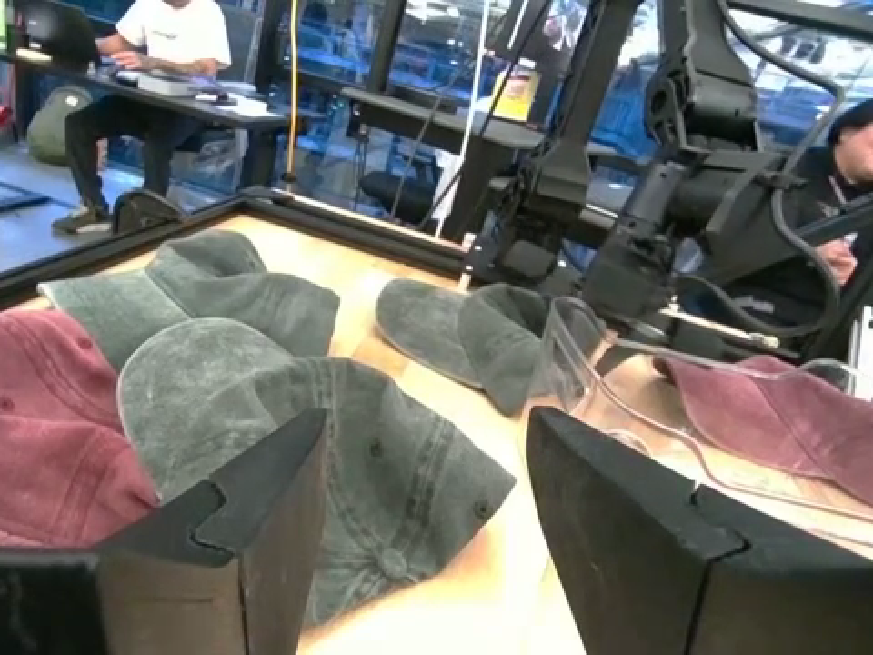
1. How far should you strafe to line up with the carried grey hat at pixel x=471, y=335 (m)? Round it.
Around 0.08 m to the right.
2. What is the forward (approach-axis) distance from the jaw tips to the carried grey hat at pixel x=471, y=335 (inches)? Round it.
15 in ahead.
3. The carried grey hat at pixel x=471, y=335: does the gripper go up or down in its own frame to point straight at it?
Move down.
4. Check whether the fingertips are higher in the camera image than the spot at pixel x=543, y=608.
Yes.
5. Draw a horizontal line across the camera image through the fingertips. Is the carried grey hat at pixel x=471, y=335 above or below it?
The carried grey hat at pixel x=471, y=335 appears above the fingertips in the camera image.
